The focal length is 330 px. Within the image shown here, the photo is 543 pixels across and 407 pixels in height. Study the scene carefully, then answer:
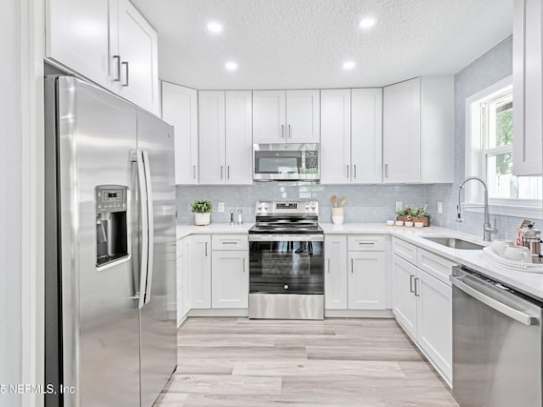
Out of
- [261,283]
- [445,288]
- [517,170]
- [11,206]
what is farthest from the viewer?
[261,283]

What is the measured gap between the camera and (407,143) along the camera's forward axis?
3.35 m

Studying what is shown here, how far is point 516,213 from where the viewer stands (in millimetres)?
2263

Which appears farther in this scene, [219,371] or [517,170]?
[219,371]

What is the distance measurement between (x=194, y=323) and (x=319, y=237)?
58.3 inches

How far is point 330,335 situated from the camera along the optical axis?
9.46ft

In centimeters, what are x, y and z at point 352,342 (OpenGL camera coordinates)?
(68, -117, -275)

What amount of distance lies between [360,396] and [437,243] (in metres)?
1.23

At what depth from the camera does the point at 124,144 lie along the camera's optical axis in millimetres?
1523

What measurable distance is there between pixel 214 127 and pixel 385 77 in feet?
6.12

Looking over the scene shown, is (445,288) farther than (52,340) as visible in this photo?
Yes

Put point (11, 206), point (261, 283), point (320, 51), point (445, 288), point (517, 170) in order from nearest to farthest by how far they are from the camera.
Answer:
1. point (11, 206)
2. point (517, 170)
3. point (445, 288)
4. point (320, 51)
5. point (261, 283)

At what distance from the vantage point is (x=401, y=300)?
2.93 metres

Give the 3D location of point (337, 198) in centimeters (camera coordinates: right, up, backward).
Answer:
(79, 6, -393)

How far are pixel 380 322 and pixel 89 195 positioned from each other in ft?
9.36

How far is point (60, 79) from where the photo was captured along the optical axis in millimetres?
1199

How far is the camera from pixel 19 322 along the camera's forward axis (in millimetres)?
1138

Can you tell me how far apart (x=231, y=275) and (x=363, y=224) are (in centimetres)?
159

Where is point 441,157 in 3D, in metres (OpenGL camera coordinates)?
(1.69, 0.46, -3.23)

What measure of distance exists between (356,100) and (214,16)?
1.96m

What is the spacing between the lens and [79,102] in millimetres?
1235

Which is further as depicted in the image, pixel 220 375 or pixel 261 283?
pixel 261 283

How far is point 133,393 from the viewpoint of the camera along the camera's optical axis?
160cm
